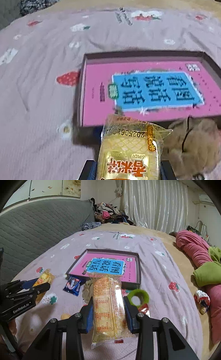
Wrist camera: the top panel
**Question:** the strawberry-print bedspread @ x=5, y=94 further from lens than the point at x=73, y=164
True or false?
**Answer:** True.

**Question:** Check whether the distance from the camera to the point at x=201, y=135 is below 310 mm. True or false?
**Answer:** True.

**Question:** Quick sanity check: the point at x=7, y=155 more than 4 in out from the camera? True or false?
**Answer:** True.

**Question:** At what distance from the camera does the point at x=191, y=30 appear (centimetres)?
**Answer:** 63 cm, roughly.

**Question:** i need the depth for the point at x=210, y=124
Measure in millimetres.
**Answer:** 259 mm.

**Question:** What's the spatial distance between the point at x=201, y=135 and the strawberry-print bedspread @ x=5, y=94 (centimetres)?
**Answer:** Looks like 38 cm.

